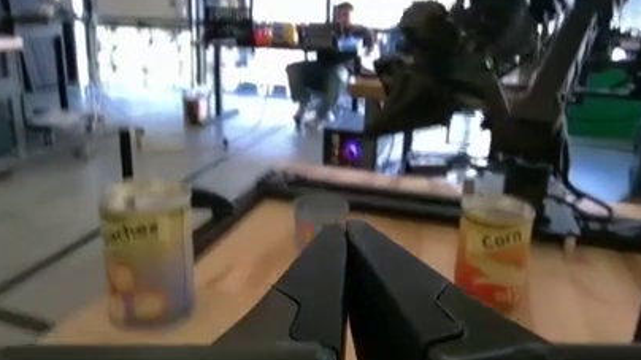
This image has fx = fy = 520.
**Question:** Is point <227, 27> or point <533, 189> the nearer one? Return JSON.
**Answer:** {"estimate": "point <533, 189>"}

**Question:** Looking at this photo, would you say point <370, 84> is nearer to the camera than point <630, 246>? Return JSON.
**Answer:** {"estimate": false}

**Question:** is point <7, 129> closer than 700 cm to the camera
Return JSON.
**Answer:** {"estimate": true}

